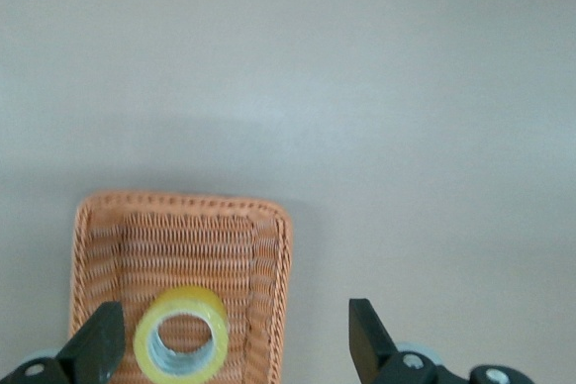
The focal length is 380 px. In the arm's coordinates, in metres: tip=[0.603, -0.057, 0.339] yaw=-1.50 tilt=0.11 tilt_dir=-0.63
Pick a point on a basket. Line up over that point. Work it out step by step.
Basket: pixel (79, 254)
Where the gripper would land: (233, 210)
Offset right in the image ~ -0.170 m
Offset up in the image ~ -0.043 m
Image right, in the arm's axes = (cos(yaw), sin(yaw)) = (cos(-1.50), sin(-1.50)) = (0.071, -0.997)
Image up, in the arm's axes = (-sin(yaw), cos(yaw)) = (0.997, 0.071)
Move = offset right * image right + offset up * image up = -0.170 * (0.071, -0.997) + (-0.043) * (0.997, 0.071) = (-0.055, 0.166) m
New position = tip + move = (0.603, -0.057) + (-0.055, 0.166) = (0.548, 0.109) m
Distance to move = sqrt((-0.055)**2 + 0.166**2) = 0.175 m
Lined up to begin with (within 0.02 m)? 0.175 >= 0.02, so no
